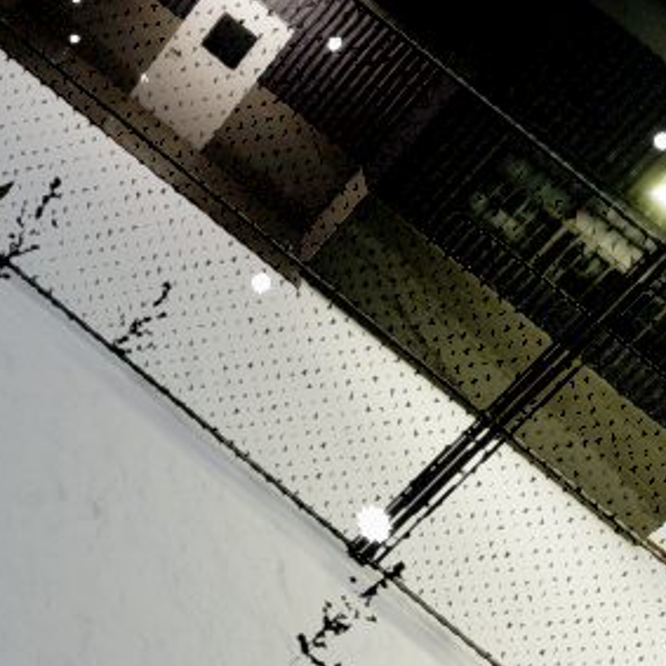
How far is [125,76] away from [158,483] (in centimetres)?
852

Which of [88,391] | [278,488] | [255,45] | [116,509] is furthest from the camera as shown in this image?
[255,45]

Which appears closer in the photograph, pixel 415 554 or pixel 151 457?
pixel 151 457

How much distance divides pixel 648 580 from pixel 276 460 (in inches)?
274

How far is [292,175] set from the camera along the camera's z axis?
12.0 m

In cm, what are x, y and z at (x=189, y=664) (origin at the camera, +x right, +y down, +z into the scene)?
(-75, 158, 403)

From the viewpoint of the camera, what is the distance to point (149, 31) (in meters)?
11.1

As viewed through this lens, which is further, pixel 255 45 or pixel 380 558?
pixel 255 45

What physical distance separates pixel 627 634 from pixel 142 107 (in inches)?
362

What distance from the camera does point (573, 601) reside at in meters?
8.66

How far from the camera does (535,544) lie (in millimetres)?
9138

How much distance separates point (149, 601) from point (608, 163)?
26.8ft

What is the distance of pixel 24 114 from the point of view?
7762mm

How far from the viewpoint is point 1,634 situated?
329 centimetres

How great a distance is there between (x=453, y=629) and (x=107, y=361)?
10.3 feet

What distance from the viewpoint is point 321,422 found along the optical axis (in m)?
7.39

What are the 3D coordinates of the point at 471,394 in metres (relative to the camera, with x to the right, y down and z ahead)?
(1.79, 0.72, 11.18)

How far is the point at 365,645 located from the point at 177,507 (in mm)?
1494

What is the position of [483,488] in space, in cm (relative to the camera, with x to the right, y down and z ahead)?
(157, 161, 933)

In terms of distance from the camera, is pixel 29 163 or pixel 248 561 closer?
pixel 248 561

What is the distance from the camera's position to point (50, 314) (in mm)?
5271

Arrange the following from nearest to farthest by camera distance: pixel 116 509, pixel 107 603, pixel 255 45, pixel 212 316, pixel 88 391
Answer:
pixel 107 603, pixel 116 509, pixel 88 391, pixel 212 316, pixel 255 45

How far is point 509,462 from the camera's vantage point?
10895 mm
